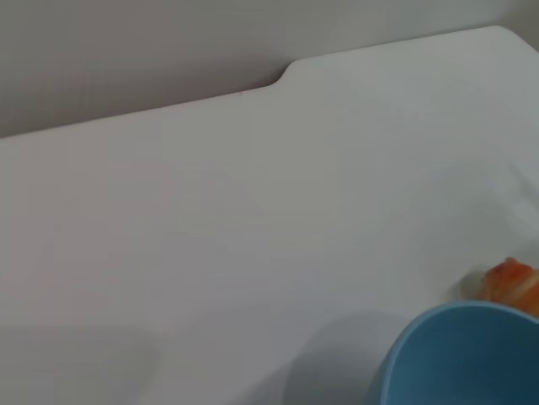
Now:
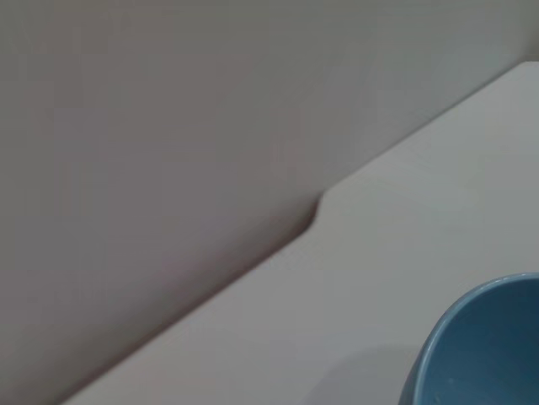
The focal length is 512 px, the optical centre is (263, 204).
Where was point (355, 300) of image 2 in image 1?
[299, 154]
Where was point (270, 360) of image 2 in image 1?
[210, 173]
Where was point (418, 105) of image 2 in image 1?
[402, 15]
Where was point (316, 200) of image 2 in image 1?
[287, 65]
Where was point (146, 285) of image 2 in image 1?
[109, 66]
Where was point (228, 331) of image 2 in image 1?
[176, 139]
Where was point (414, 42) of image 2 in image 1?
out of view
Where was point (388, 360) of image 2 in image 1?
[314, 206]
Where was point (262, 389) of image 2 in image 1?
[197, 192]
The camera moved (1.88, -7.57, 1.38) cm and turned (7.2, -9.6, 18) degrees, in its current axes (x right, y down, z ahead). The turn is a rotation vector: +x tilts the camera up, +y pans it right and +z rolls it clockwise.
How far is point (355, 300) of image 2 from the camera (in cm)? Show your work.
Match in image 1: (299, 154)
Lens distortion: small
Without the rotation = (299, 154) rotated by (-7.2, 9.6, -18) degrees = (378, 195)
Parallax in y = 195 - 300 = -105 px
Pixels from centre = 195 - 204 = -9 px
Depth = (focal length · move down - pixels from centre · move ahead) / parallax = (512 · (-7.57) - (-9) · 1.38) / (-105) = (-3875.84 - (-12.42)) / (-105) = -3863.42 / (-105) = 36.8 cm
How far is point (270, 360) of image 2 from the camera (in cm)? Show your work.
Match in image 1: (210, 173)
Lens distortion: small
Without the rotation = (210, 173) rotated by (-7.2, 9.6, -18) degrees = (298, 241)
Parallax in y = 241 - 360 = -119 px
Pixels from centre = 241 - 204 = 37 px
Depth = (focal length · move down - pixels from centre · move ahead) / parallax = (512 · (-7.57) - 37 · 1.38) / (-119) = (-3875.84 - 51.06) / (-119) = -3926.9 / (-119) = 33.0 cm
